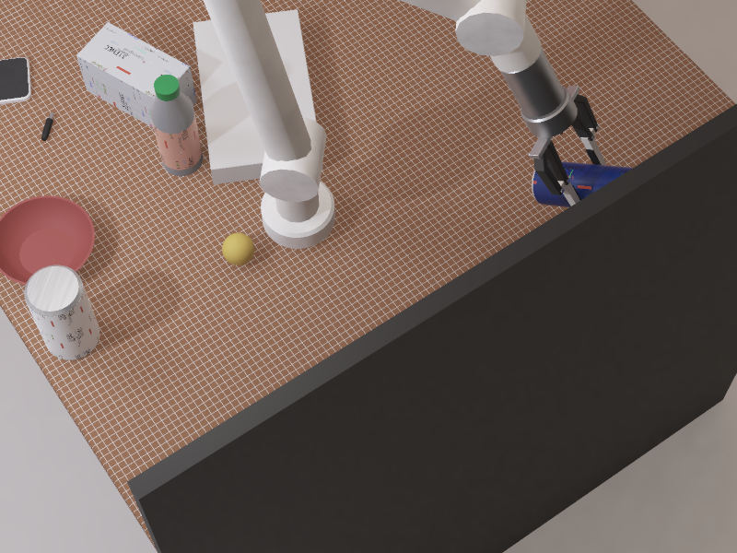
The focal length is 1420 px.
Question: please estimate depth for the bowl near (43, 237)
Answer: ~1.77 meters

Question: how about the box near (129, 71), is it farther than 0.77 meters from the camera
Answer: Yes

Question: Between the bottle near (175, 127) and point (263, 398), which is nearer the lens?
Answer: Point (263, 398)

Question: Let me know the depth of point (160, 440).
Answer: ~1.64 meters

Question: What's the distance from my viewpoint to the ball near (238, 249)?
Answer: ~1.72 meters

